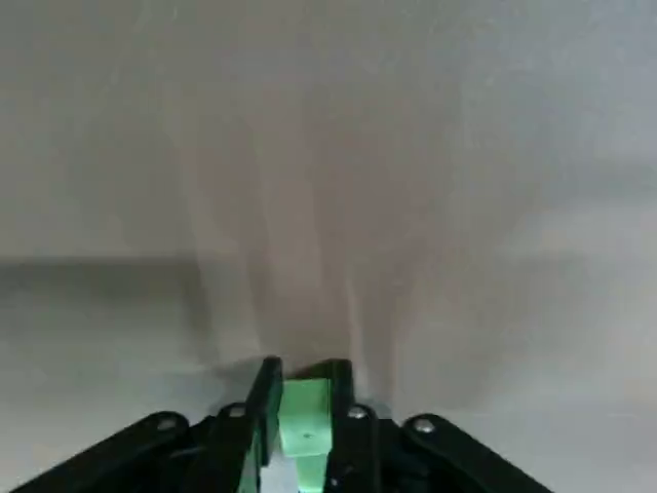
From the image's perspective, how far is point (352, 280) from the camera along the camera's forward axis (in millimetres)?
142

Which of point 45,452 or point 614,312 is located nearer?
point 614,312

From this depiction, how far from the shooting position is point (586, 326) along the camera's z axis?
139mm

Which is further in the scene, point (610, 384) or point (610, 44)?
point (610, 384)

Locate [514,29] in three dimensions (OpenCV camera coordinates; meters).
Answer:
(0.053, -0.064, 0.113)

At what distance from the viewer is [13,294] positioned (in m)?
0.156

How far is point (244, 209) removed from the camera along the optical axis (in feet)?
0.452

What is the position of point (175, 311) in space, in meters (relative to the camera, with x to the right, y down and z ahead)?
(-0.059, 0.023, 0.152)

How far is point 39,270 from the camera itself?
0.152m

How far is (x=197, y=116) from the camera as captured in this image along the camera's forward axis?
0.424 ft

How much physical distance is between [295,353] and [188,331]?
0.139ft

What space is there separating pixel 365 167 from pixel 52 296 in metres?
0.132

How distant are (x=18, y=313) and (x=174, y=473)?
0.112m

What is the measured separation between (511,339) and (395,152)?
0.080 meters

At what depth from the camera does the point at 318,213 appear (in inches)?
5.41

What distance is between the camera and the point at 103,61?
0.125 m

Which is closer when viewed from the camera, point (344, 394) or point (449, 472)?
point (449, 472)
